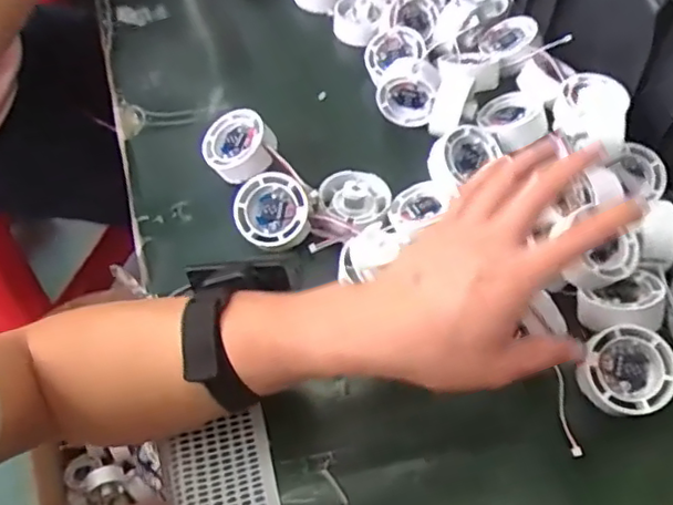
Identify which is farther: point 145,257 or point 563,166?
point 145,257

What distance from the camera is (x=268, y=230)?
487 mm

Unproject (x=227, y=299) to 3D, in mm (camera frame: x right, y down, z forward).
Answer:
(-62, 27, 381)

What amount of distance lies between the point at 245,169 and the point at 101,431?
0.726 feet

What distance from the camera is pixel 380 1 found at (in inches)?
26.10

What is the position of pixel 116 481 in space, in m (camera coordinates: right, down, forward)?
(-0.312, 0.325, 0.952)

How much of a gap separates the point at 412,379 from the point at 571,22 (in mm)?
421

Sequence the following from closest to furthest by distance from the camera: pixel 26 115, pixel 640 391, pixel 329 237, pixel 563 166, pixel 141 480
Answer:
pixel 563 166, pixel 640 391, pixel 329 237, pixel 26 115, pixel 141 480

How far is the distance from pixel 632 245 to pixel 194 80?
0.45 metres

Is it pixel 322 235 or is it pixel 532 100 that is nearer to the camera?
pixel 322 235

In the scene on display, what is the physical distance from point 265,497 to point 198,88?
430 millimetres

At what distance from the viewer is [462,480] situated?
1.331 ft

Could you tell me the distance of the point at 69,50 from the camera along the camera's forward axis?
960 millimetres

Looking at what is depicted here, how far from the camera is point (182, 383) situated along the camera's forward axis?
1.309 ft

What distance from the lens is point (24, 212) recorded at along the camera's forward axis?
918mm

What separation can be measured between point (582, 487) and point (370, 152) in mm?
371

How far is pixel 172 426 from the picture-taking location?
1.330 ft

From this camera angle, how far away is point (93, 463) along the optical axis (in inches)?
39.21

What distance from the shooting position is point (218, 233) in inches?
19.95

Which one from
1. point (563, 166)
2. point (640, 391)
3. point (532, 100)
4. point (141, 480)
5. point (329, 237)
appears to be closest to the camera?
point (563, 166)

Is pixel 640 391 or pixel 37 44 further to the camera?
pixel 37 44

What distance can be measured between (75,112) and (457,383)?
2.457ft

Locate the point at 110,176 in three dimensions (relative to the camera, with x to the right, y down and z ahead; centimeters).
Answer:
(-30.4, -10.2, 89.9)
